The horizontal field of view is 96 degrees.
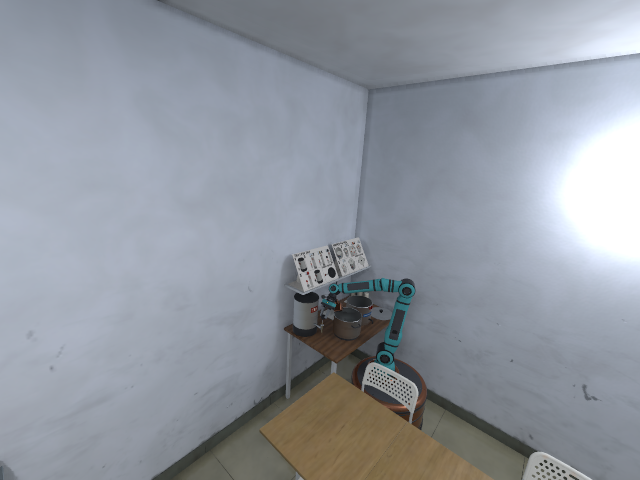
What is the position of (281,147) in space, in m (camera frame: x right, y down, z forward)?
(-0.269, -0.647, 2.005)

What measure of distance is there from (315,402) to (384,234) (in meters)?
1.601

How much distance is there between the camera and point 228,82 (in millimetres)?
1621

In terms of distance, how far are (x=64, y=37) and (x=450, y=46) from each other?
1797 millimetres

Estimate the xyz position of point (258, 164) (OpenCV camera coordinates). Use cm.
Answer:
(-40.6, -49.9, 189.3)

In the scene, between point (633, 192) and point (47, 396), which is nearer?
point (47, 396)

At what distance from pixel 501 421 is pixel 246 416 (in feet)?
6.716

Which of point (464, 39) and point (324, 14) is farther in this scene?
point (464, 39)

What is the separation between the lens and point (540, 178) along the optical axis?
6.184ft

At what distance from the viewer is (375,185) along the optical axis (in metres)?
2.720

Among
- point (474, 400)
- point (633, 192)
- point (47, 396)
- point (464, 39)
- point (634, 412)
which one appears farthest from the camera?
point (474, 400)

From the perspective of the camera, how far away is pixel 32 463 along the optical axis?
4.334 ft

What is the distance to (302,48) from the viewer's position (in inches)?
68.75

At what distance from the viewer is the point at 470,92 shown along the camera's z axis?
2.075 metres

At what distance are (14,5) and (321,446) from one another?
7.070ft

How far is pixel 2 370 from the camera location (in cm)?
117.5

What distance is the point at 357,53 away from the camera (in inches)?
69.76

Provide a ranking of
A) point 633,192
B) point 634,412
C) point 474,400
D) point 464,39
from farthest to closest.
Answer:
point 474,400, point 634,412, point 633,192, point 464,39

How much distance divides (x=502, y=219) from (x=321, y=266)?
139.5 centimetres

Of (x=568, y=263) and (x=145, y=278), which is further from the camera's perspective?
(x=568, y=263)

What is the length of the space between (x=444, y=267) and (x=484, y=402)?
1.149 meters

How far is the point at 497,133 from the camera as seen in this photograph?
6.577ft

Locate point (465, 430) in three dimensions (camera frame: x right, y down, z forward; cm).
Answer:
(121.6, 159.3, 239.6)
